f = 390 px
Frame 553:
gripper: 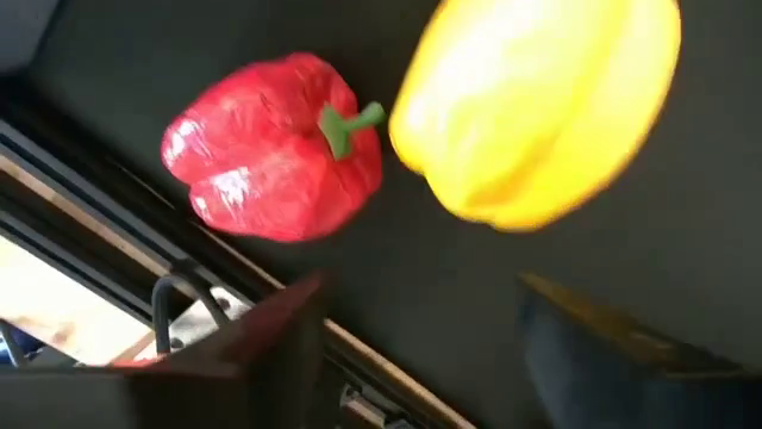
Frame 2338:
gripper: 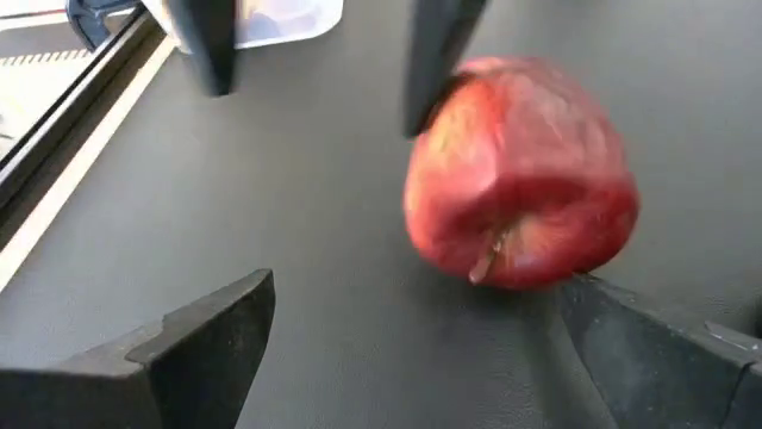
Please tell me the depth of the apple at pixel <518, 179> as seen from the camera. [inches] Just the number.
3.4
